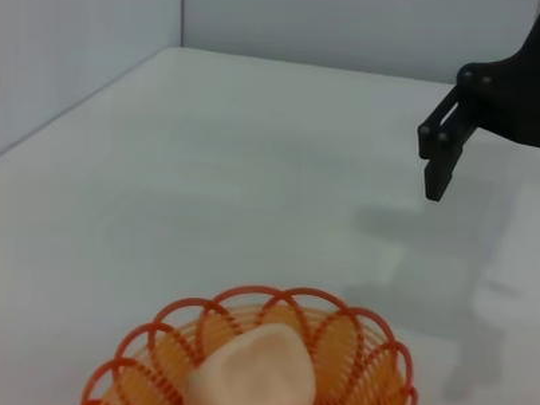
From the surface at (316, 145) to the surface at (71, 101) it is 21.7 cm.
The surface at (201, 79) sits 82.3 cm from the camera.
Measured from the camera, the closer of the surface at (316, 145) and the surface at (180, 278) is the surface at (180, 278).
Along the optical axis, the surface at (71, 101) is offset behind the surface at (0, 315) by 25.7 cm.
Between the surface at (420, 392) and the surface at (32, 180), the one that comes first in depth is the surface at (420, 392).
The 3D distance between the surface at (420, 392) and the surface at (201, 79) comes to 47.7 cm.
